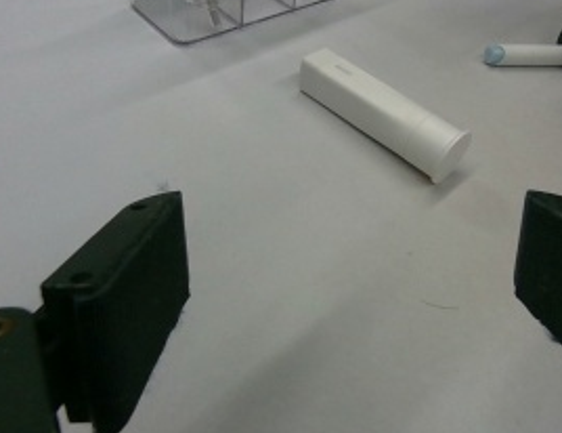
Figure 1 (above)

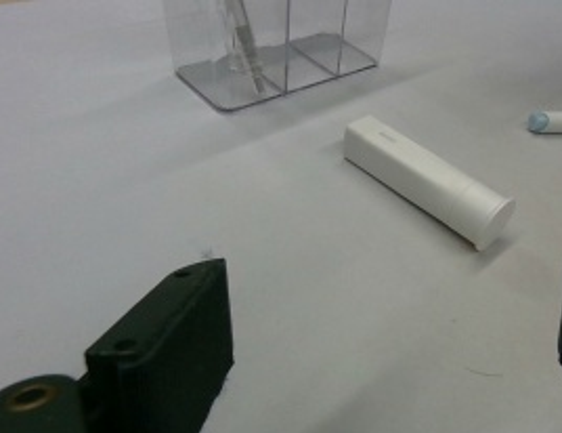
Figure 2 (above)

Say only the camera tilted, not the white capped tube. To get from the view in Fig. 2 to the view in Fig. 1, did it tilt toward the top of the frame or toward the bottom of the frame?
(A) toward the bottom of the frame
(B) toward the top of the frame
A
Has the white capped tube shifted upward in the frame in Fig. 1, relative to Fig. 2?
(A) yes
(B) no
A
